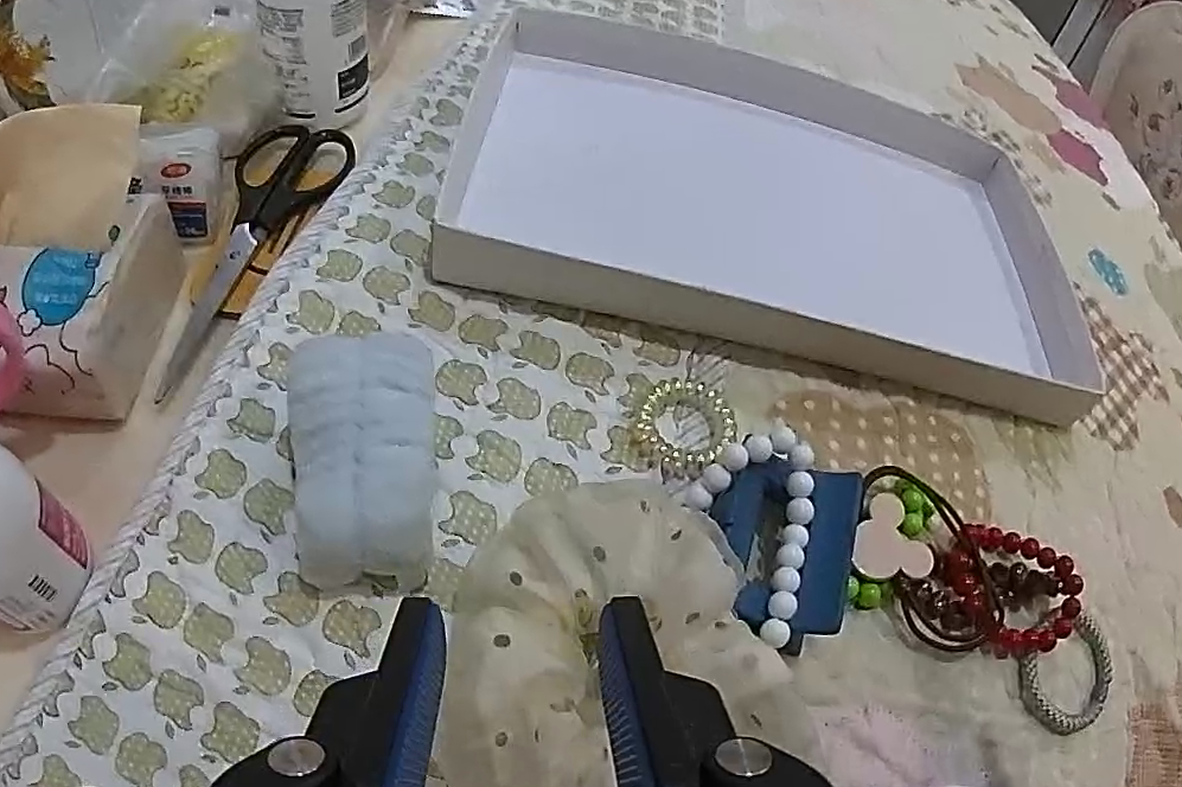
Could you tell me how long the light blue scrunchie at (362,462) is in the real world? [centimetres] 8 cm
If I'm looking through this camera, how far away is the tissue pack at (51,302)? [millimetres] 226 mm
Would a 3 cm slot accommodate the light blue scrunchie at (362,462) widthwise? no
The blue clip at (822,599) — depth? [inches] 9 in
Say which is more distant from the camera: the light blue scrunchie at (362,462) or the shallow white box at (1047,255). the shallow white box
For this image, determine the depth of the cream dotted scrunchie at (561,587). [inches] 8 in
